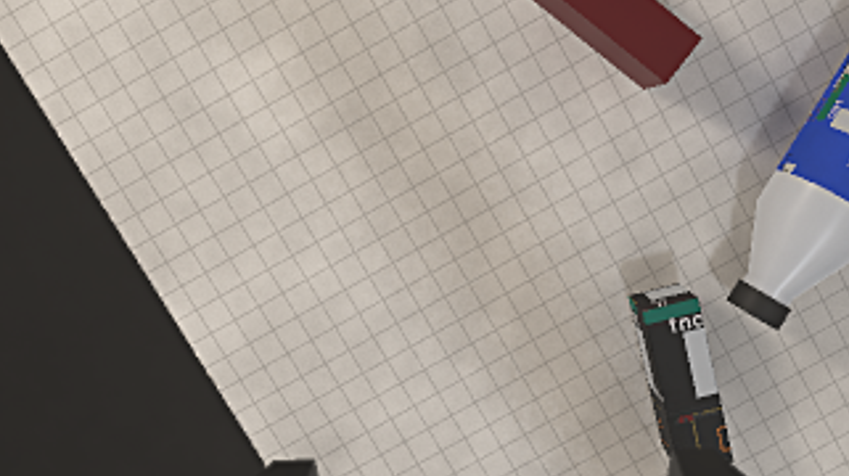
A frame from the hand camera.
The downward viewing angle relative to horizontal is 81°.
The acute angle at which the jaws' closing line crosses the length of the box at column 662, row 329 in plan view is 78°.
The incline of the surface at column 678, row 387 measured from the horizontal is 1°.
